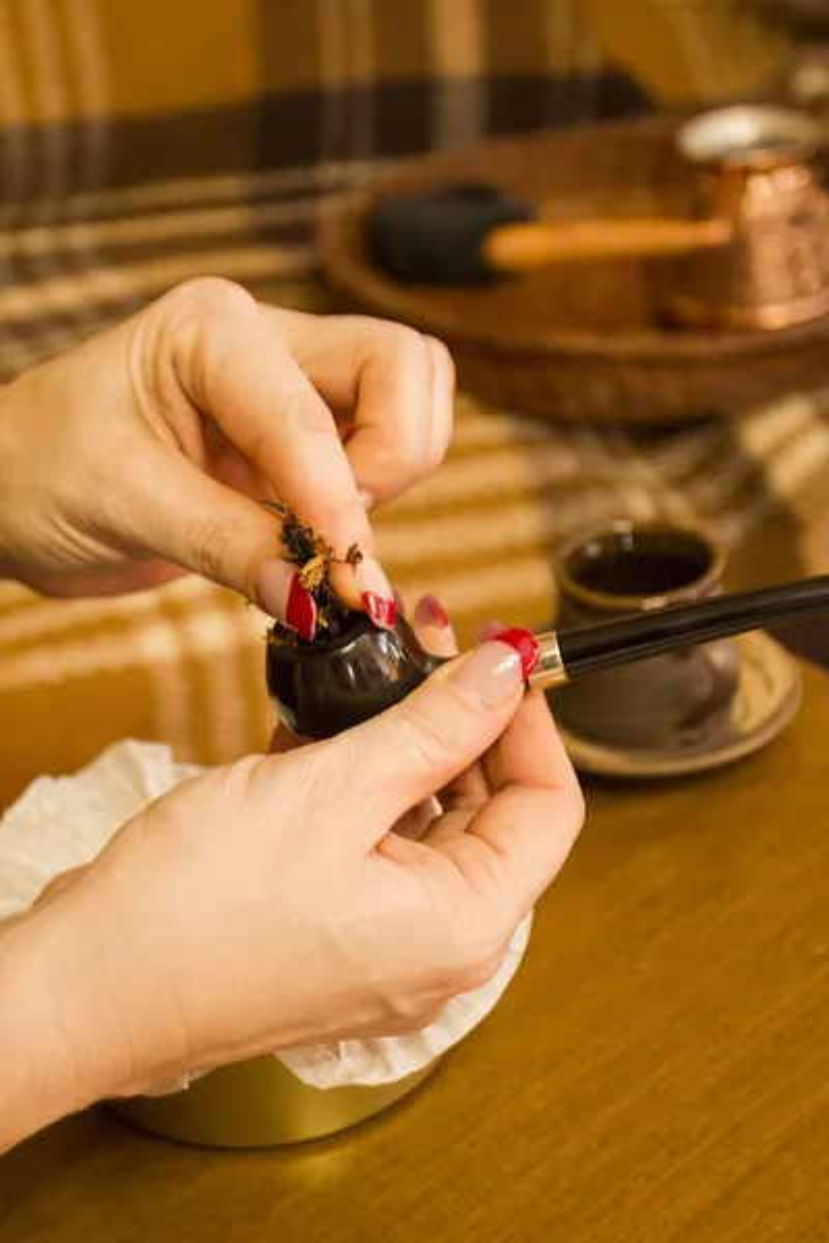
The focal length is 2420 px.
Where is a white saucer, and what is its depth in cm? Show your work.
Location: (734, 734)
Endpoints: (579, 771), (801, 680)
Size in pixels = sqrt((801 - 579)**2 + (771 - 680)**2) = 240 px
Actual size ~ 10.5 cm
Distance from the camera = focal length * actual size / size in pixels = 2420 * 10.5 / 240 = 105.9 cm
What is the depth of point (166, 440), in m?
1.04
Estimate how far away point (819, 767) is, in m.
1.05
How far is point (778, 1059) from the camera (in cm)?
91.6
